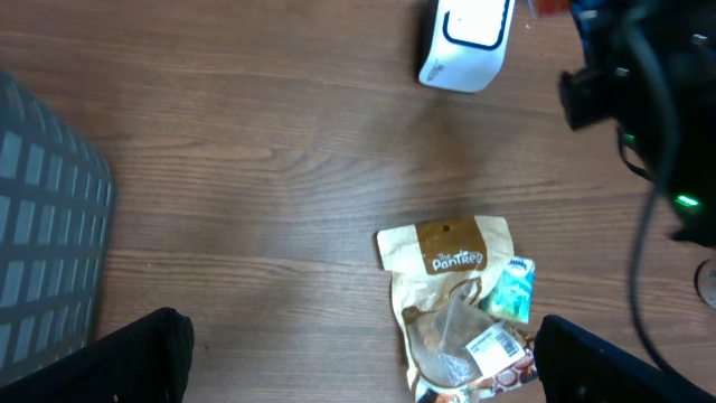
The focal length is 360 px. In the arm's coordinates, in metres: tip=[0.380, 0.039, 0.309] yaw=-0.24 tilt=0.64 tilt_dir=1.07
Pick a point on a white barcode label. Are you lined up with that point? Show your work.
White barcode label: pixel (496, 350)
Where the gripper would land if lowered straight down: (301, 278)
Gap right in the picture ≈ 0.194 m
Gap up in the picture ≈ -0.069 m
Picture right, in the arm's axes = (cos(yaw), sin(yaw)) = (cos(-0.24), sin(-0.24)) = (0.971, -0.238)
Picture up, in the arm's axes = (-sin(yaw), cos(yaw)) = (0.238, 0.971)
Move = gap right × picture right + gap up × picture up = 0.194 × (0.971, -0.238) + (-0.069) × (0.238, 0.971) = (0.172, -0.113) m
New position = tip + move = (0.380, 0.039) + (0.172, -0.113) = (0.552, -0.074) m
Distance to move = √(0.172² + (-0.113)²) = 0.206 m
Lined up (within 0.02 m)? 0.206 ≥ 0.02, so no
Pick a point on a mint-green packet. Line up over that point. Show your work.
Mint-green packet: pixel (506, 302)
Where the gripper would land if lowered straight down: (301, 278)
Gap right in the picture ≈ 0.230 m
Gap up in the picture ≈ -0.025 m
Picture right, in the arm's axes = (cos(yaw), sin(yaw)) = (cos(-0.24), sin(-0.24)) = (0.971, -0.238)
Picture up, in the arm's axes = (-sin(yaw), cos(yaw)) = (0.238, 0.971)
Move = gap right × picture right + gap up × picture up = 0.230 × (0.971, -0.238) + (-0.025) × (0.238, 0.971) = (0.217, -0.079) m
New position = tip + move = (0.380, 0.039) + (0.217, -0.079) = (0.597, -0.040) m
Distance to move = √(0.217² + (-0.079)²) = 0.231 m
Lined up already (within 0.02 m)? 0.231 ≥ 0.02, so no
